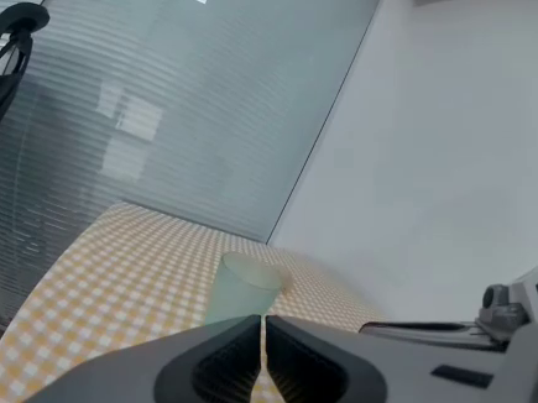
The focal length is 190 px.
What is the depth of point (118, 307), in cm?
17.6
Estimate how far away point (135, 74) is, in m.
0.376
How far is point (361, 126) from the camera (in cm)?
61.8
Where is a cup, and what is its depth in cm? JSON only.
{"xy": [245, 288], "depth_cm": 17.8}
